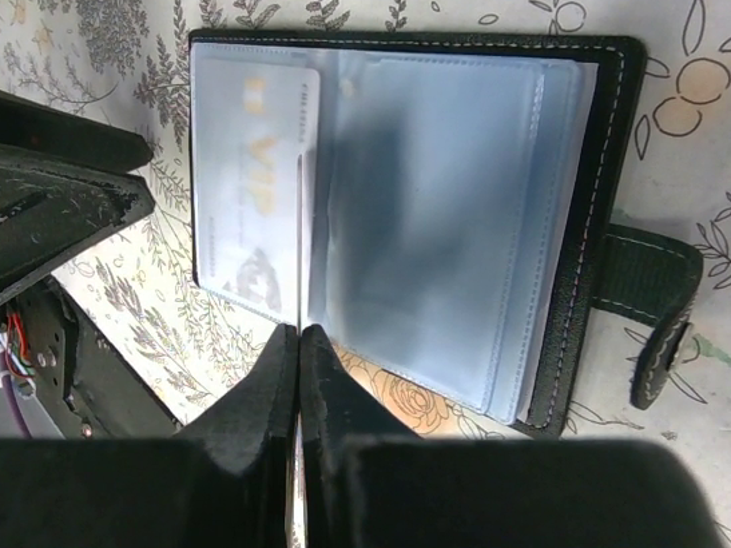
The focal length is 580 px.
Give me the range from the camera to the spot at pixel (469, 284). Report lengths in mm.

about 160 millimeters

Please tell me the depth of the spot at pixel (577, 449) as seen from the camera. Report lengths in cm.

about 3.4 centimeters

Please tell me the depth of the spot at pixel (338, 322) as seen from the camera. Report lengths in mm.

about 193 millimeters

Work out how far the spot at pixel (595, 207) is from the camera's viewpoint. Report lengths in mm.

about 137 millimeters

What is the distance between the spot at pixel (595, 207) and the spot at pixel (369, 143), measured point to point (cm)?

about 6.4 centimeters

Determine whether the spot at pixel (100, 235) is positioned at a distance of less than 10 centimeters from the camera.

nope

